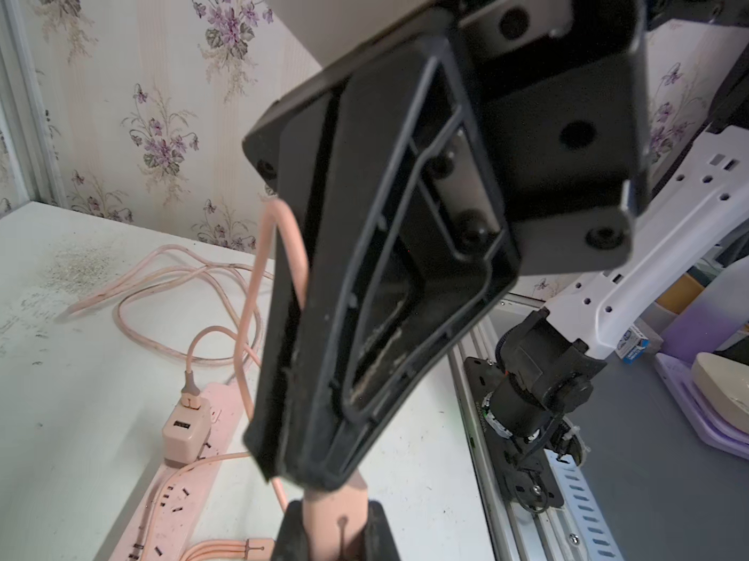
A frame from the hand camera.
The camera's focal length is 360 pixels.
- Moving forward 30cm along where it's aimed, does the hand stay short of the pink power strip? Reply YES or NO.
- NO
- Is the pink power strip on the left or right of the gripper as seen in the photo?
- Left
